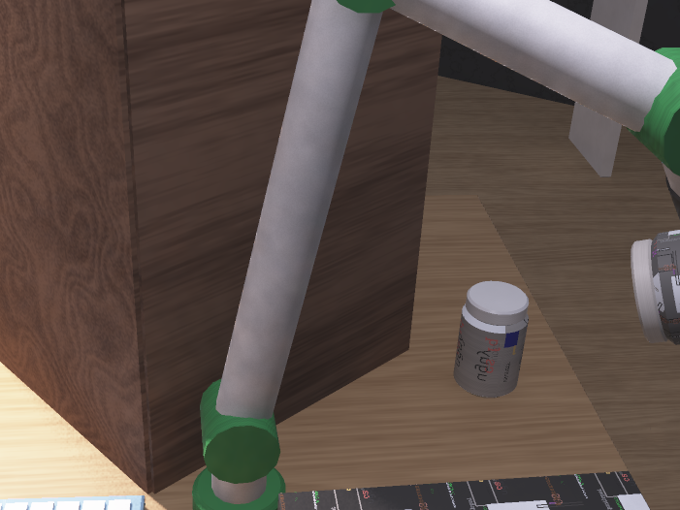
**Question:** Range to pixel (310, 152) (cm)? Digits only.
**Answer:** 59.1

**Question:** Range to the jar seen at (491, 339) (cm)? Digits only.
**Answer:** 86.6

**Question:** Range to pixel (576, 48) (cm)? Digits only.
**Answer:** 51.4

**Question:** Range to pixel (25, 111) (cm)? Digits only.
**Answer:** 71.2

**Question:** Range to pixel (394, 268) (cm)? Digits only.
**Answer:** 89.3

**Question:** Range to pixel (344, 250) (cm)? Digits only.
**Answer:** 83.0

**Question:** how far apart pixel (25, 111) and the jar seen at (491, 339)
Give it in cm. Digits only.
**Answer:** 43.1

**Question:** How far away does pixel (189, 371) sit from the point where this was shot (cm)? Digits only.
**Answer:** 75.0

